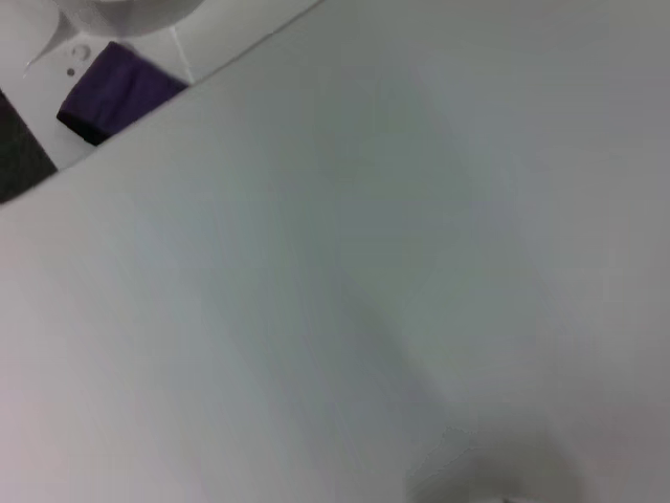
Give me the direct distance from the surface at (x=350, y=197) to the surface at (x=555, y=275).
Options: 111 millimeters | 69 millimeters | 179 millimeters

69 millimeters

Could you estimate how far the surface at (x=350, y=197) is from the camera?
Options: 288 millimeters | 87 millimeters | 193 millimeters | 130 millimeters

193 millimeters

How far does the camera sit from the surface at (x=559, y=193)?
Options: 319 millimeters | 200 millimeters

200 millimeters

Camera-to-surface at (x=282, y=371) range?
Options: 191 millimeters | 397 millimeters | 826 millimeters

191 millimeters

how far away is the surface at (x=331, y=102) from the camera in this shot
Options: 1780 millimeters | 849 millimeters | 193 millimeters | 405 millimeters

193 millimeters

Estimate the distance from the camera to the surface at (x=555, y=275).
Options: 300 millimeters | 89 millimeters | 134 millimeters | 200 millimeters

200 millimeters

